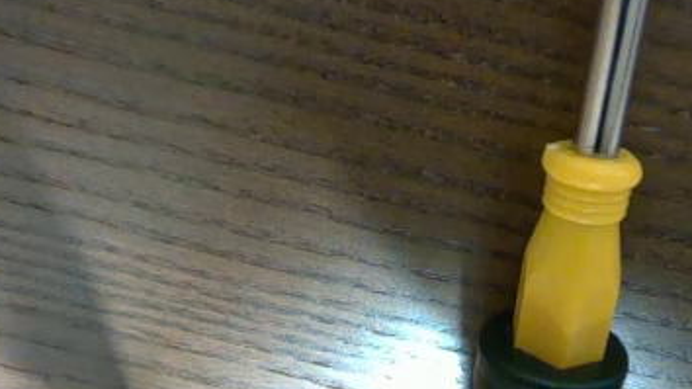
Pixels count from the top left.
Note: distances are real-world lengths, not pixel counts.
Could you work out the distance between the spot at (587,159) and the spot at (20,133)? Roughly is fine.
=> 0.07 m
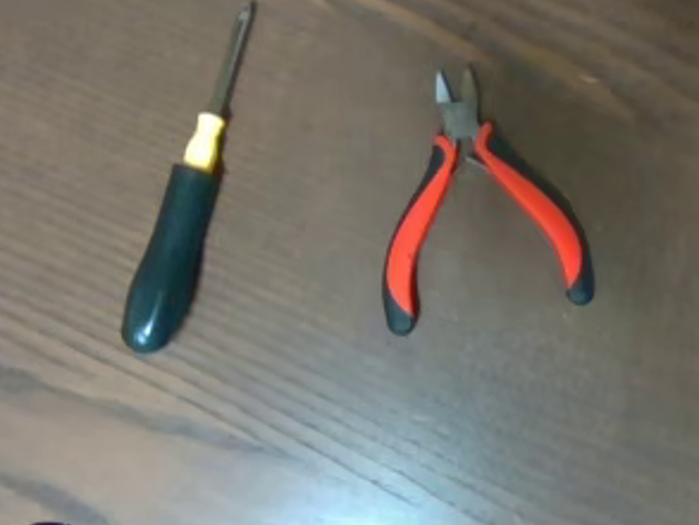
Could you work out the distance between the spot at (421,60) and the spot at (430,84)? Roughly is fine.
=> 0.01 m
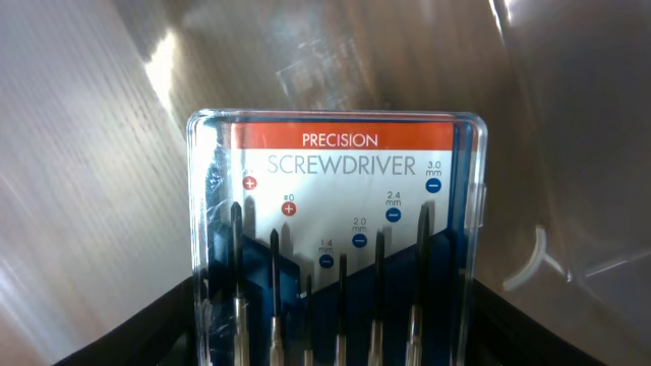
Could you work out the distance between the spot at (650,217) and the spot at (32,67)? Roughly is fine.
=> 0.34 m
